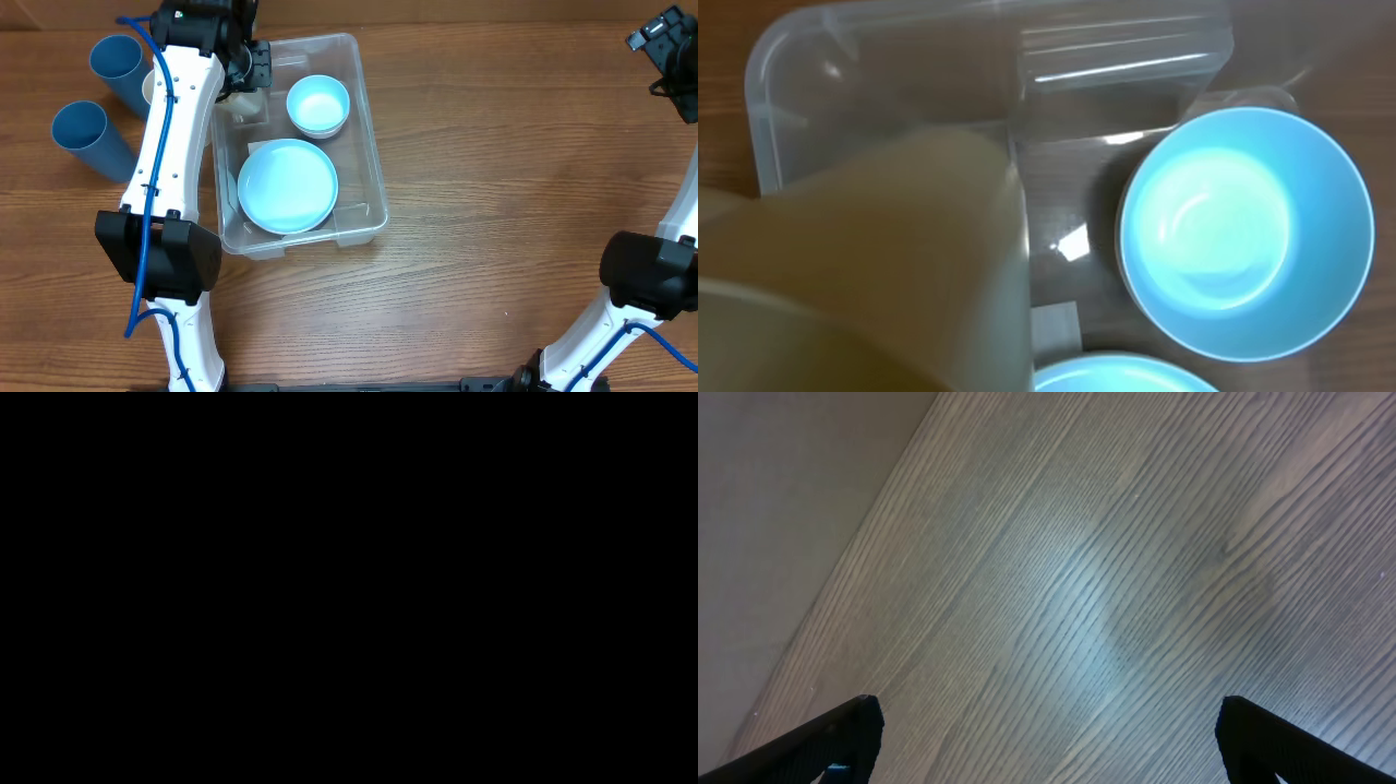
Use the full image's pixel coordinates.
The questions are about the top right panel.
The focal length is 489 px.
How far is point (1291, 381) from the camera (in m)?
0.304
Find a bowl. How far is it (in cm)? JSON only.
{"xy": [1247, 230], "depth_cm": 26.3}
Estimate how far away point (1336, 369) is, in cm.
30.4
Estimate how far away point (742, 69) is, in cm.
29.4
